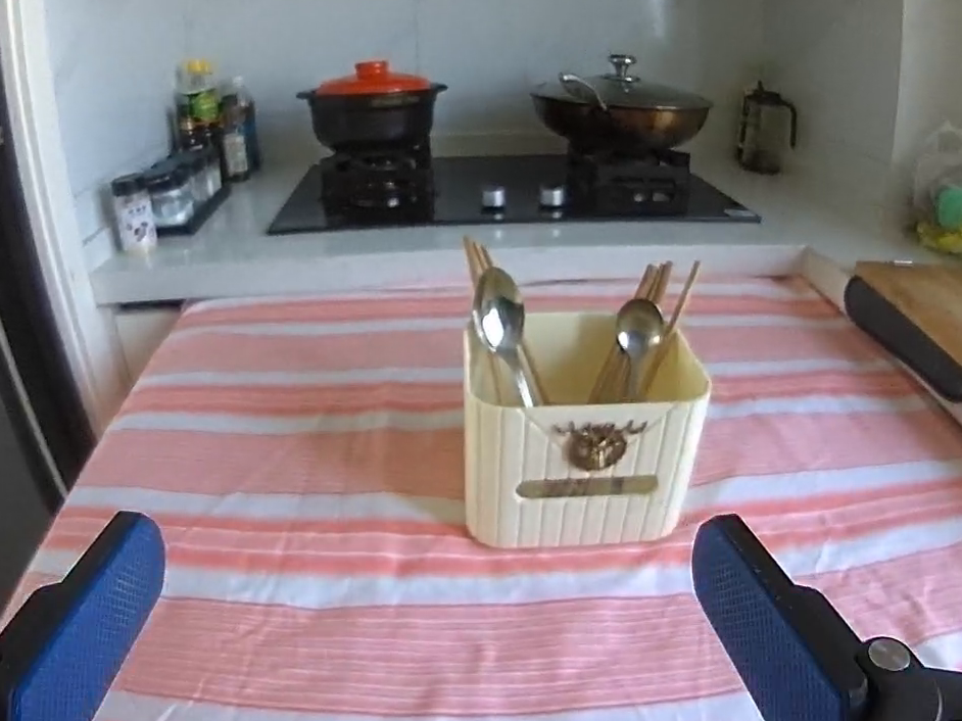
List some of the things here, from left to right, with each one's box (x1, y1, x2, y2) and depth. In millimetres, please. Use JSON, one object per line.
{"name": "spice jar", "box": [110, 175, 156, 251], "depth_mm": 825}
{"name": "spice jar", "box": [146, 155, 197, 229], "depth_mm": 874}
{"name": "spice jar", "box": [180, 138, 222, 205], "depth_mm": 989}
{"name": "black gas stove", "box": [269, 148, 759, 234], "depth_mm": 986}
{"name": "black pot with orange lid", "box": [298, 60, 446, 153], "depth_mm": 931}
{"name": "cream plastic utensil holder", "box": [464, 313, 711, 547], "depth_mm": 391}
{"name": "metal spoon", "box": [472, 268, 536, 407], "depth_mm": 445}
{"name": "metal spoon", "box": [615, 298, 665, 402], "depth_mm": 442}

